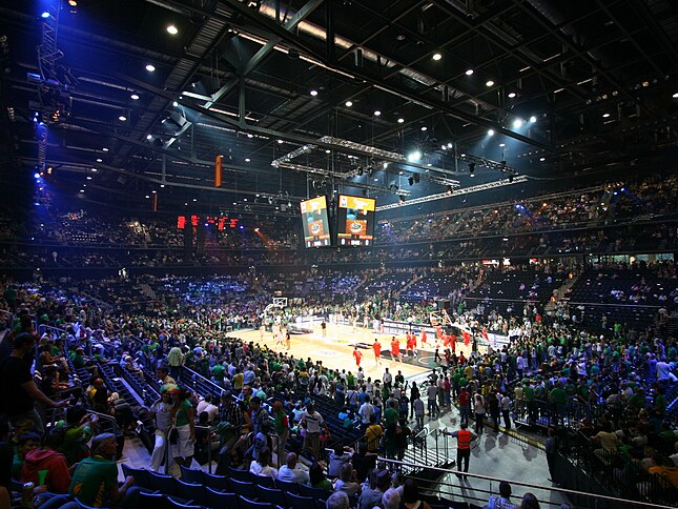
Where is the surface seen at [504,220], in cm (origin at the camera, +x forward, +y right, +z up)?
(3344, 1510, 312)

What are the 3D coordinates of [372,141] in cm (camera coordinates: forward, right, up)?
(1713, 157, 512)

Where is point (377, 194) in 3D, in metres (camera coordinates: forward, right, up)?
(41.26, 4.37, 6.61)

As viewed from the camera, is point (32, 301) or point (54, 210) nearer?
point (32, 301)

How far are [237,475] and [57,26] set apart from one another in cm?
1007

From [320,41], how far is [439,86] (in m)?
4.53

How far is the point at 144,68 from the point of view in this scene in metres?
12.1

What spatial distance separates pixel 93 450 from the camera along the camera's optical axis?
10.6 ft

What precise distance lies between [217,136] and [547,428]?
18522 millimetres

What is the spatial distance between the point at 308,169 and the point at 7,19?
40.2 feet

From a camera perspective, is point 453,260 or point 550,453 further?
point 453,260

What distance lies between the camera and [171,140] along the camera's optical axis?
1731 centimetres

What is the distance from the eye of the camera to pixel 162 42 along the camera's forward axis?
10.5 m

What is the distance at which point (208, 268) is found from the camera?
42.9 m

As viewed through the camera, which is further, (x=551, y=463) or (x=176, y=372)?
(x=176, y=372)

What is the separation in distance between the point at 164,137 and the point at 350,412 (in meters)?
14.4

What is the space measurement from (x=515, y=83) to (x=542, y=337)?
40.6 ft

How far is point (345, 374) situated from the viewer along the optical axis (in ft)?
50.3

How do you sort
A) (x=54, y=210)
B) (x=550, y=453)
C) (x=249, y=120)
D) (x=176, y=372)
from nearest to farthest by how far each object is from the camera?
(x=550, y=453) < (x=176, y=372) < (x=249, y=120) < (x=54, y=210)

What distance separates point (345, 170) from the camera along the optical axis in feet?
87.1

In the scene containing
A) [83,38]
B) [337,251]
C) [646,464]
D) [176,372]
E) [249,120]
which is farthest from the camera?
[337,251]

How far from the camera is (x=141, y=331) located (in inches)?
800

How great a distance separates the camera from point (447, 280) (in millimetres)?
34418
